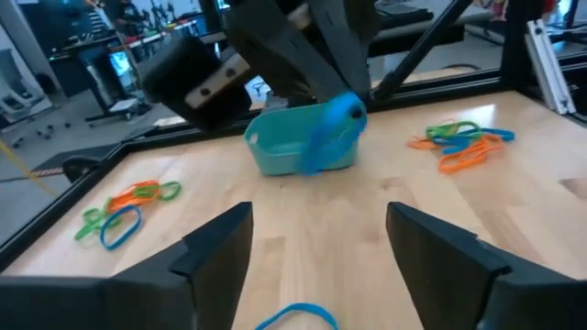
Prompt: In order to align with the teal basket @ x=280, y=129, should the arm translate left or right?
Response: left

Prompt: From where this photo was taken, how far away is the teal basket @ x=280, y=129, in centimeters? A rough figure will do.
Response: 46 centimeters

